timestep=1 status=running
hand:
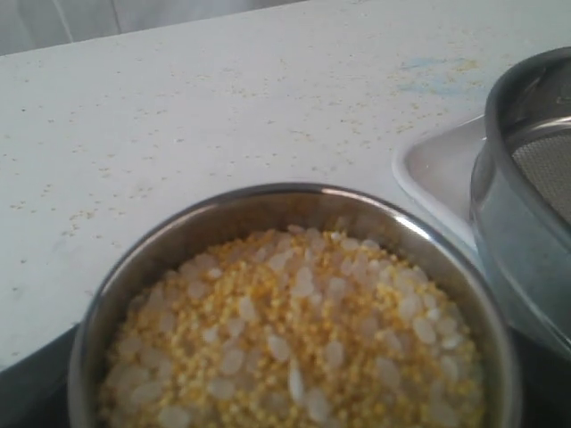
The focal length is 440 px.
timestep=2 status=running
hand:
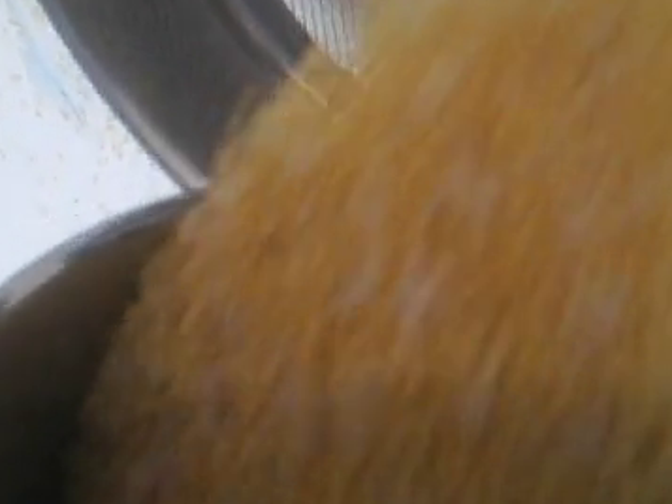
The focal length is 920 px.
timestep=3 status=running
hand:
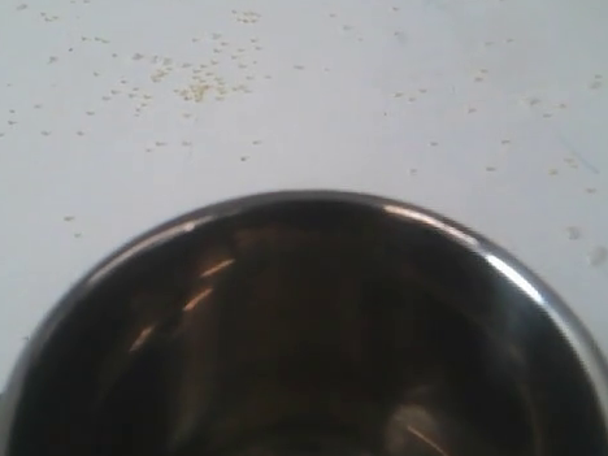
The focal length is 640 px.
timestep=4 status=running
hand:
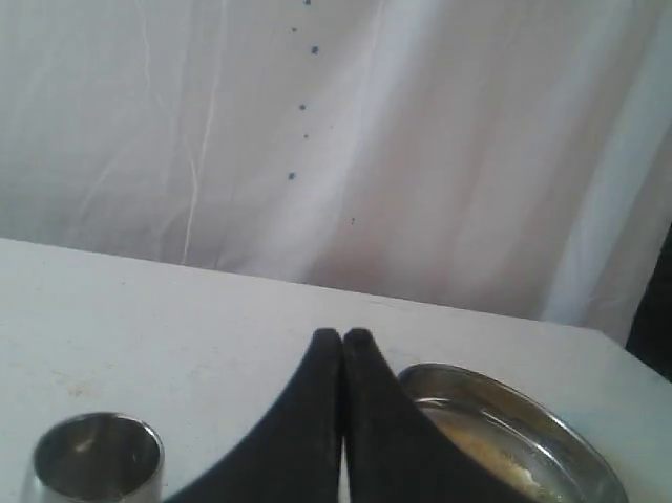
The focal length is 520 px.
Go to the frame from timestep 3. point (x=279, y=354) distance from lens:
10.9cm
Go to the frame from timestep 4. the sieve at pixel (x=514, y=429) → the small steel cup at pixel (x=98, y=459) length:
40.5cm
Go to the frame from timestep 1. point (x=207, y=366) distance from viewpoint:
7.2cm
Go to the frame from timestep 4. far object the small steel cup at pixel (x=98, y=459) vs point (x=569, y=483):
point (x=569, y=483)
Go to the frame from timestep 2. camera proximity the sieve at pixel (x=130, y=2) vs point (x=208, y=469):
point (x=208, y=469)
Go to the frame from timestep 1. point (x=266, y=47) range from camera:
36.7cm
